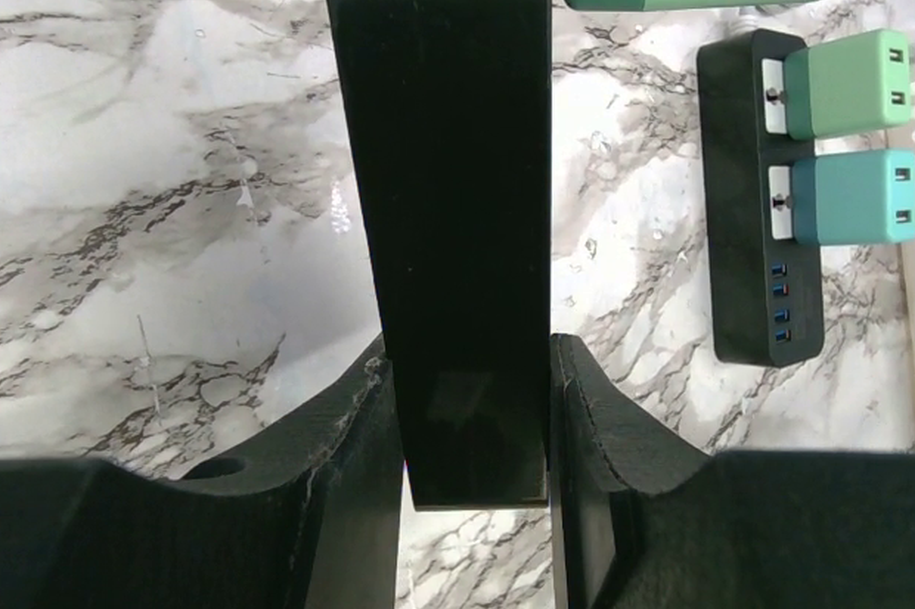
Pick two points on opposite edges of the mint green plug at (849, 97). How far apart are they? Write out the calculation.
Physical size ≈ 4.2 cm
Edges: (841, 38), (855, 133)
Apparent size = √((855 − 841)² + (133 − 38)²) = 96 px
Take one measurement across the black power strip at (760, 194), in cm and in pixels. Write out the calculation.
Physical size ≈ 15.3 cm
Edges: (750, 33), (771, 366)
Apparent size = √((771 − 750)² + (366 − 33)²) = 334 px
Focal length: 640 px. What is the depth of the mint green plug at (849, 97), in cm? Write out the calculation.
Distance = focal length × physical size ÷ apparent size = 640 × 4.2 ÷ 96 = 28.0 cm
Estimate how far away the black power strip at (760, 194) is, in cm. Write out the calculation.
Distance = focal length × physical size ÷ apparent size = 640 × 15.3 ÷ 334 = 29.3 cm
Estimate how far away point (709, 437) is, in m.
0.317
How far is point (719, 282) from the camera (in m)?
0.313
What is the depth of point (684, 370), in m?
0.306
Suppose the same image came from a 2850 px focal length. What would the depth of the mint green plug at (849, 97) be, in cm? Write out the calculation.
Distance = focal length × physical size ÷ apparent size = 2850 × 4.2 ÷ 96 = 124.7 cm
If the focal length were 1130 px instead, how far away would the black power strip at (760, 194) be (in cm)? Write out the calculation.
Distance = focal length × physical size ÷ apparent size = 1130 × 15.3 ÷ 334 = 51.8 cm
